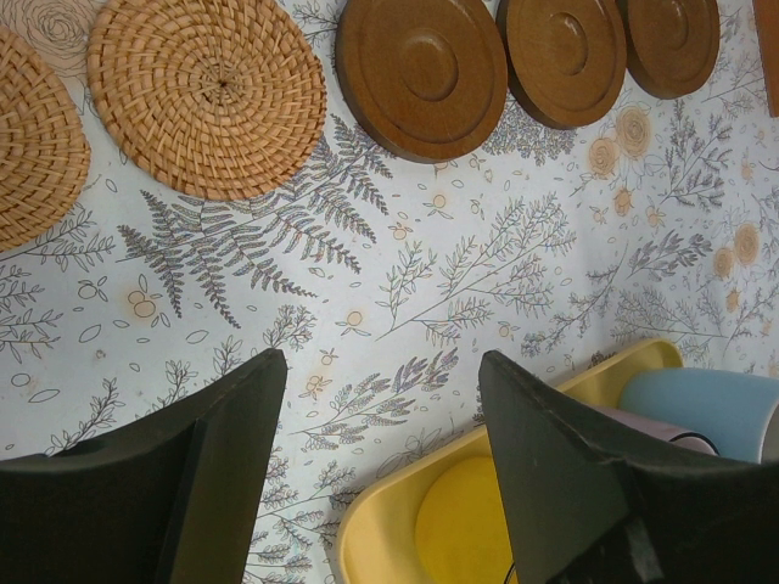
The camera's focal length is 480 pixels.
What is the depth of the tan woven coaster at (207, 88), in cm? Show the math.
Real size ≈ 10.5 cm
Opposite edges: (94, 99), (325, 99)
Apparent size = 325 − 94 = 231 px
Distance = focal length × real size / apparent size = 480 × 10.5 / 231 = 21.8 cm
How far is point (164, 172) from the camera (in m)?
0.216
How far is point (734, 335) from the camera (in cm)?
43.7
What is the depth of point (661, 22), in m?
0.356
